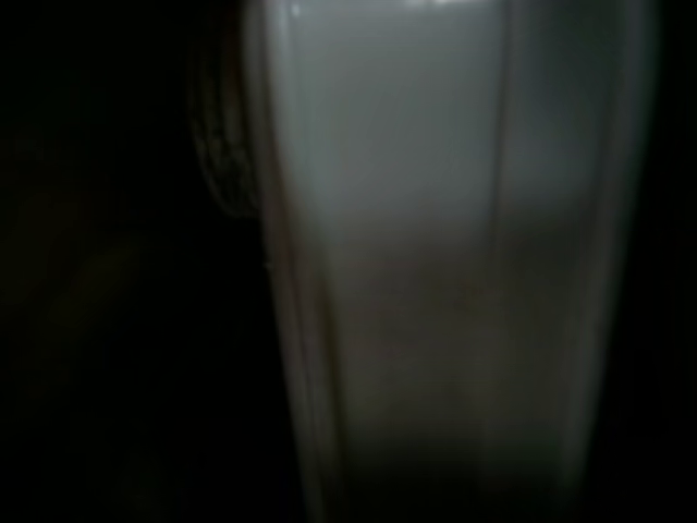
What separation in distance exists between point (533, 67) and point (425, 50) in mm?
14

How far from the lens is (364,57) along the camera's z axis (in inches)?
1.93

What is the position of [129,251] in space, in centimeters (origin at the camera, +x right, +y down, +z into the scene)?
(-3.5, -0.2, 6.7)

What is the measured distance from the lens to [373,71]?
49 mm

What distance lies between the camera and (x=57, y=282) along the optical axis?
6.9 centimetres

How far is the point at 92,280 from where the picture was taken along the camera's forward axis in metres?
0.07

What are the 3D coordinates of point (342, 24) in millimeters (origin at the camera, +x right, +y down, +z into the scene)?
(-1, -27, 47)

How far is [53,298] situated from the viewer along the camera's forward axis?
69 millimetres

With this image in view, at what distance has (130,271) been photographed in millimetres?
68

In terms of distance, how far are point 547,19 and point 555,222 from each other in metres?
0.03

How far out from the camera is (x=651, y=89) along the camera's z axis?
60 mm

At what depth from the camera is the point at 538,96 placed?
52 millimetres

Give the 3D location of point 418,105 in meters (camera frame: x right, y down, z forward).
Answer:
(0.008, -0.019, 0.051)

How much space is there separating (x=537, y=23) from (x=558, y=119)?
12 millimetres

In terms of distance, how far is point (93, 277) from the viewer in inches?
2.67
